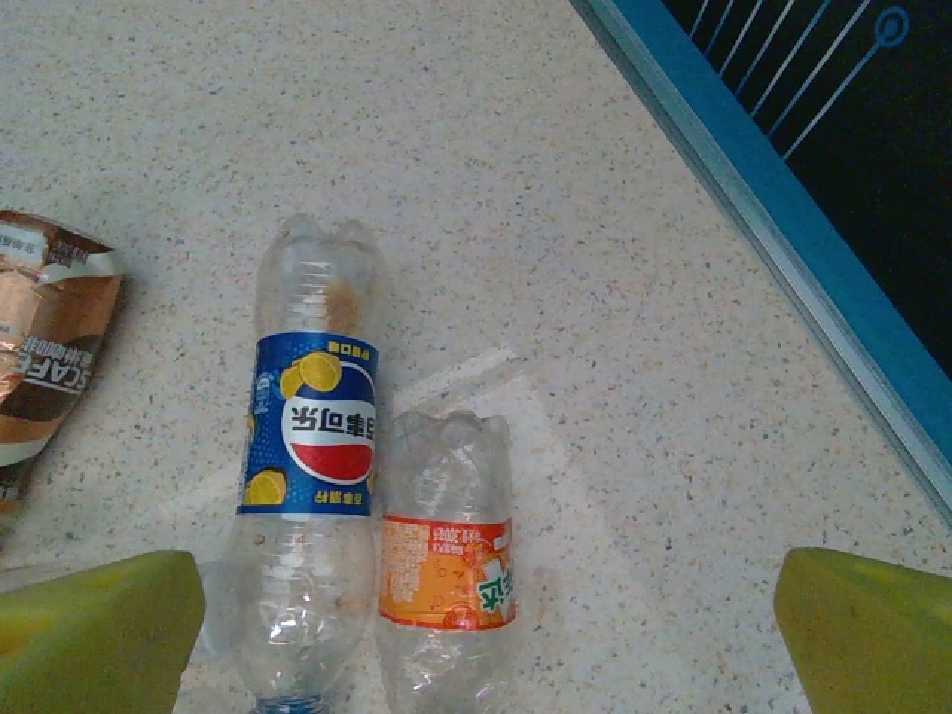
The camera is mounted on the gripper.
Which of these two is closer to the gripper's fingertips: the copper-label bottle @ (x=45, y=359) or the orange-label bottle @ (x=448, y=571)?
=> the orange-label bottle
What should the robot do to move the Pepsi bottle @ (x=314, y=448) to where the copper-label bottle @ (x=45, y=359) is? Give the distances along the camera's left/right, up/down and forward/back.
=> left by 13.2 cm; up by 3.7 cm; forward by 2.6 cm
